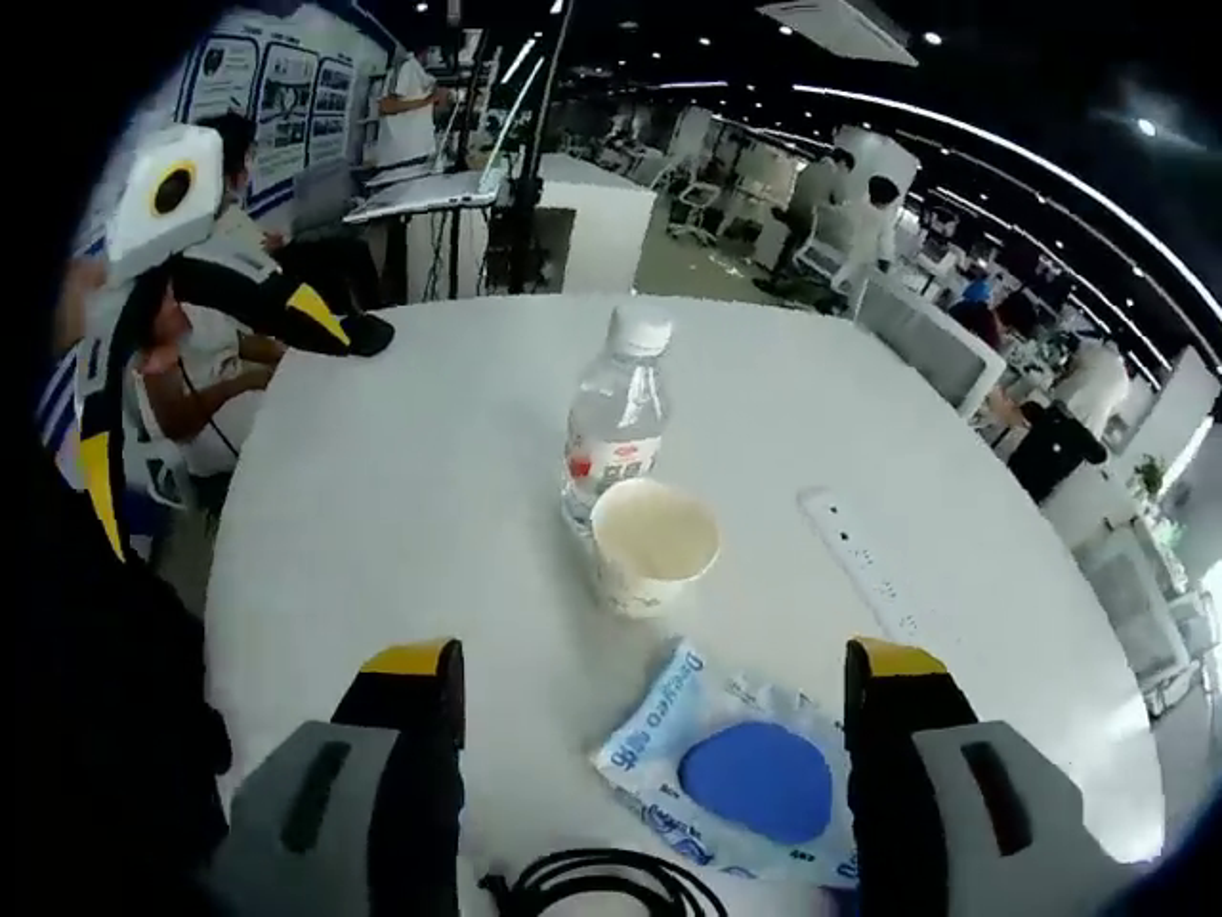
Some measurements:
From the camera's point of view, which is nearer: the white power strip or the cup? cup
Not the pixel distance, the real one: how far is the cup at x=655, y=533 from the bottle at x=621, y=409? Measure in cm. 7.7
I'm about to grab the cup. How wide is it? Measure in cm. 7.1
